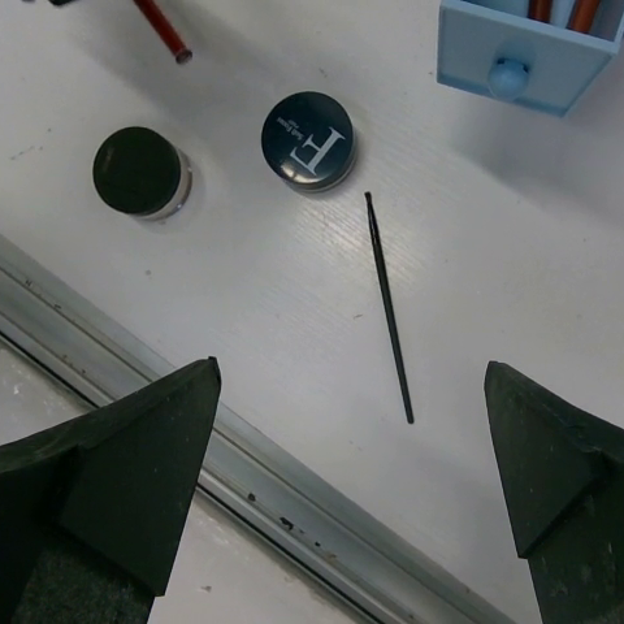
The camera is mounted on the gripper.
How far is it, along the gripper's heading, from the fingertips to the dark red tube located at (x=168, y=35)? ~0.284 meters
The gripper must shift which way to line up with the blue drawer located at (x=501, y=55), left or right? right
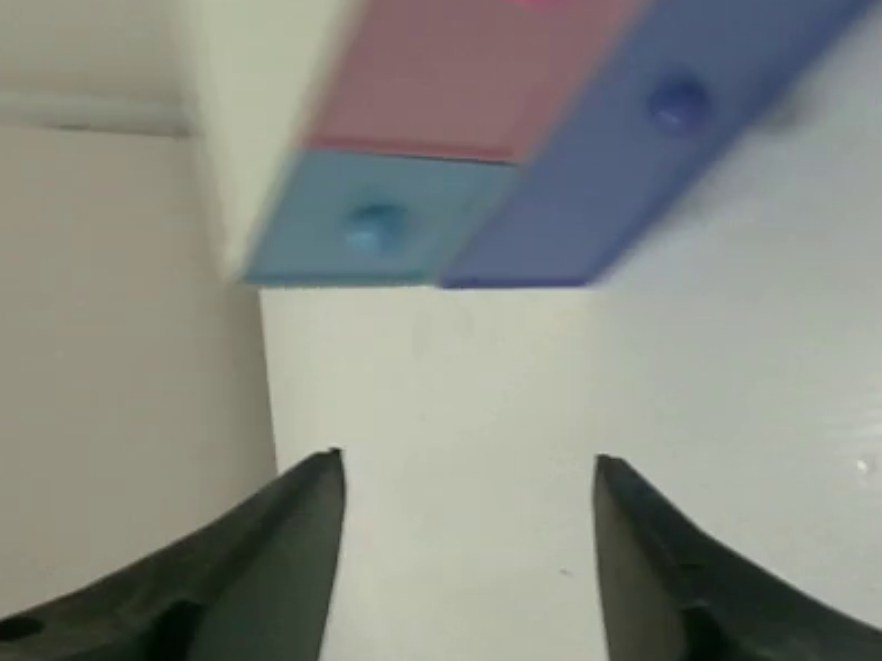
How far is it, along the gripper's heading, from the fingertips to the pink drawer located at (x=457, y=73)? ~0.139 meters
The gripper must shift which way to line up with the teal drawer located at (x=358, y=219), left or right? left
